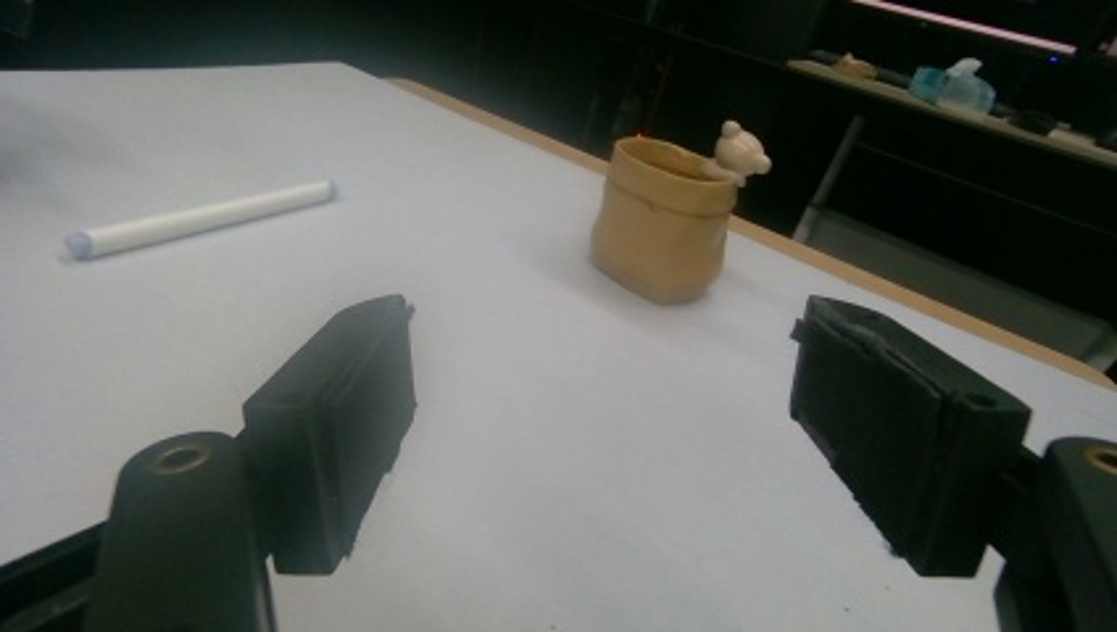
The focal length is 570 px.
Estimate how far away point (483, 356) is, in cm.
26.9
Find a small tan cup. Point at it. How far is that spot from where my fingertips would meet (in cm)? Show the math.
Where the fingertips would meet: pixel (602, 359), depth ≈ 11.2 cm
Small tan cup: pixel (662, 227), depth ≈ 32.5 cm
Forward = object depth - fingertip depth = 32.5 - 11.2 = 21.3 cm
Right of the fingertips ≈ 5.1 cm
Down from the fingertips ≈ -5.9 cm
Distance = √(forward² + right² + down²) = √(21.3² + 5.1² + (-5.9)²) = 22.7 cm
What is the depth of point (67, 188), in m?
0.315
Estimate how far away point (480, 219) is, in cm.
39.2
